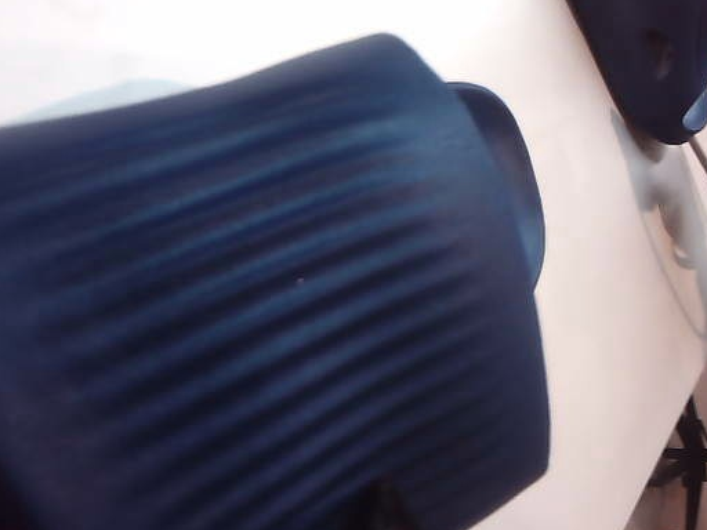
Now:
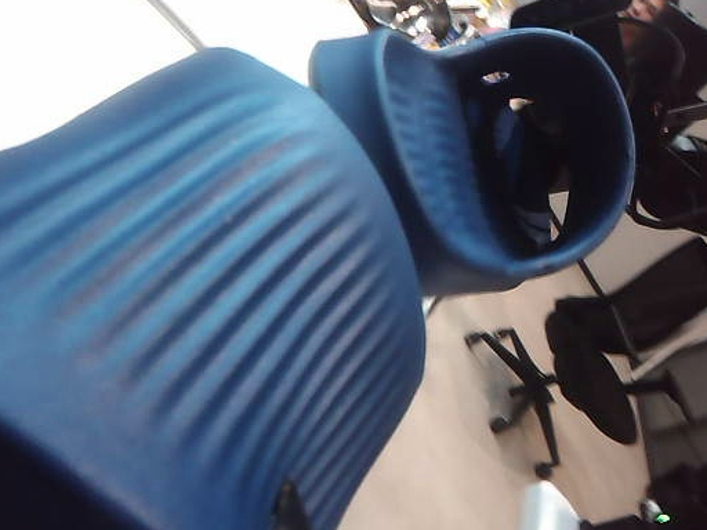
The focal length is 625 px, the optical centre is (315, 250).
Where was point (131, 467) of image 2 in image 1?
moved
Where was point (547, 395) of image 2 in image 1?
[705, 473]
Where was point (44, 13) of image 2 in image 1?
out of view
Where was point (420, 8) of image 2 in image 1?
out of view
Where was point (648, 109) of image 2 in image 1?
out of view
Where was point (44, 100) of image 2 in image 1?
out of view
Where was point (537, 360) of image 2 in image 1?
out of view
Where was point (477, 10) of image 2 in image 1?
out of view
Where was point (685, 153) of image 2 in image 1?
out of view
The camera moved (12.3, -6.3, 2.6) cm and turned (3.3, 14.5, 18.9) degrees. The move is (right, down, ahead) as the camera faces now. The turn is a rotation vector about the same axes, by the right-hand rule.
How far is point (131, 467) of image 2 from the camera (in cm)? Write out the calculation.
Match in image 1: it moved, so can't triangulate
Depth by eye ≈ 7.3 cm
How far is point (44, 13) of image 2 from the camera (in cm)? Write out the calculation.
Match in image 1: out of view, so can't triangulate
Depth by eye ≈ 37.7 cm
